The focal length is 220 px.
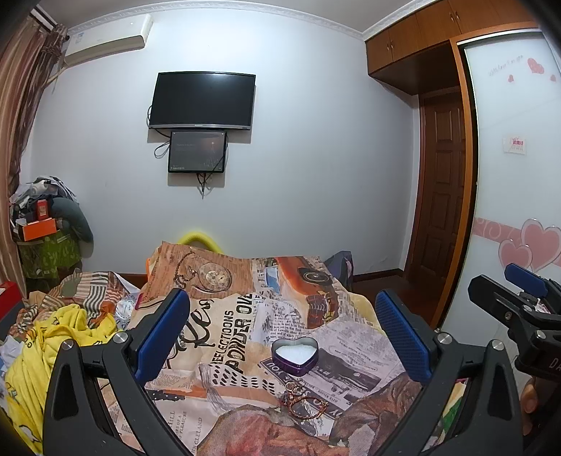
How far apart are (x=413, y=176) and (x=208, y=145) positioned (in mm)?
2002

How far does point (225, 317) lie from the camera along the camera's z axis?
1.715 ft

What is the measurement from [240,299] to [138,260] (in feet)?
4.234

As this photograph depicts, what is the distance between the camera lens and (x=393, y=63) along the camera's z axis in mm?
1290

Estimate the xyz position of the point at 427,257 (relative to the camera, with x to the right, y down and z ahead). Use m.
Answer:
(1.455, 0.288, 1.834)

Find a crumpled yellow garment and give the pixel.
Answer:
[58,342]

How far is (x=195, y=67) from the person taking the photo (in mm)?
1241

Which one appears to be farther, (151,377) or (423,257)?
(423,257)

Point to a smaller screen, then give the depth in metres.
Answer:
(197, 152), 1.346 metres

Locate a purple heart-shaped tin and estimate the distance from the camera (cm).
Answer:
(295, 356), 40.8 cm

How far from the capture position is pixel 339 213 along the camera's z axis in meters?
1.845

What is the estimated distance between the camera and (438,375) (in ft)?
0.147

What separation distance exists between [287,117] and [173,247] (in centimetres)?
126.2

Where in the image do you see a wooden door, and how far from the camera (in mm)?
(443, 197), 1648 mm

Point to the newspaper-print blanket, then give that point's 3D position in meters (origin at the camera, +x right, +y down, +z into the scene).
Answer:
[231,331], at (-0.119, 0.250, 0.489)

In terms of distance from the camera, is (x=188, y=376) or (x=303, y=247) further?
(x=303, y=247)

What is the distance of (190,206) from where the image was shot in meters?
1.482

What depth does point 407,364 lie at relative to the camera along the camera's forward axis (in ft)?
0.221

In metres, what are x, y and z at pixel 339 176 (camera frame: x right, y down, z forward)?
(0.491, -0.425, 1.768)

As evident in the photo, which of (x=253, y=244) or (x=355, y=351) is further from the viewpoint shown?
(x=253, y=244)

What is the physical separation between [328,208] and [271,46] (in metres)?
1.460

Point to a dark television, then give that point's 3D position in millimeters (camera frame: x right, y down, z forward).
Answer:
(202, 101), at (-533, -862, 1276)

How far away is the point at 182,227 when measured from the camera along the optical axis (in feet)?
4.906
